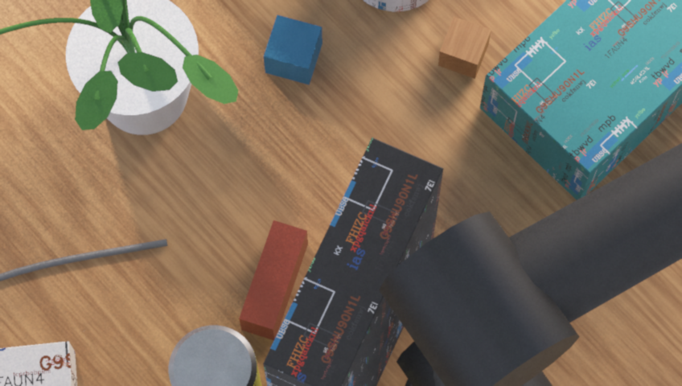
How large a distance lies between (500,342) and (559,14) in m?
0.51

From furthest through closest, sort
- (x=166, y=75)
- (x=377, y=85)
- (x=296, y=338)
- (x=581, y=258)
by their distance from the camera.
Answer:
(x=377, y=85), (x=166, y=75), (x=296, y=338), (x=581, y=258)

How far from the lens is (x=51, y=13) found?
1703 mm

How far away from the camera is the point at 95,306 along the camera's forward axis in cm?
162.7

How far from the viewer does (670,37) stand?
63.36 inches

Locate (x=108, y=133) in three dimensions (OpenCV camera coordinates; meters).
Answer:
(-0.193, -0.050, 1.671)

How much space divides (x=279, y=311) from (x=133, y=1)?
274 mm

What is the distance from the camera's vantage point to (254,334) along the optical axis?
1619 mm

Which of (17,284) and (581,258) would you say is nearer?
(581,258)

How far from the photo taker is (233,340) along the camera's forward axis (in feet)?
4.90

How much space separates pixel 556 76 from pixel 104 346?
0.42 metres

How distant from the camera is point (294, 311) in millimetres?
1333

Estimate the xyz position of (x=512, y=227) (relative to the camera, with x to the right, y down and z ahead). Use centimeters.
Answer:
(14.1, 2.8, 164.5)

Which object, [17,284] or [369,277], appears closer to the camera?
[369,277]

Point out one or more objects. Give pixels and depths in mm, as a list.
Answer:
- block (464,47): 1656 mm

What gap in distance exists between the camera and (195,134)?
167.0 centimetres

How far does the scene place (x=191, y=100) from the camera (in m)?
1.68

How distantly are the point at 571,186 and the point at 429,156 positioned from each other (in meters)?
0.12
